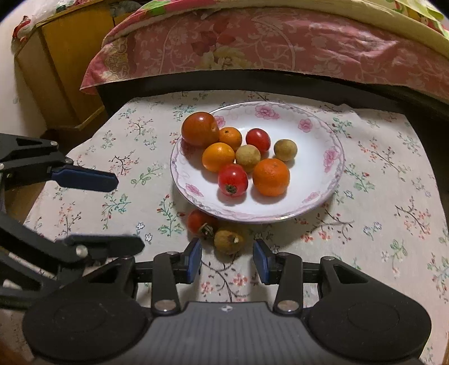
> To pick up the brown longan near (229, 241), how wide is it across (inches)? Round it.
1 in
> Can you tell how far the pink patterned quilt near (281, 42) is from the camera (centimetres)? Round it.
25 cm, roughly.
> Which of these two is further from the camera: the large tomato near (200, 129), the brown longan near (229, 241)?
The more distant is the large tomato.
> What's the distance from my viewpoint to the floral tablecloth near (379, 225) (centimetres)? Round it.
It's roughly 17 cm from the lens.
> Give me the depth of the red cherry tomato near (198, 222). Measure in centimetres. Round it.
The camera is 18 cm from the red cherry tomato near (198, 222).
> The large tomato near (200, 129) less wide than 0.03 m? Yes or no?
No
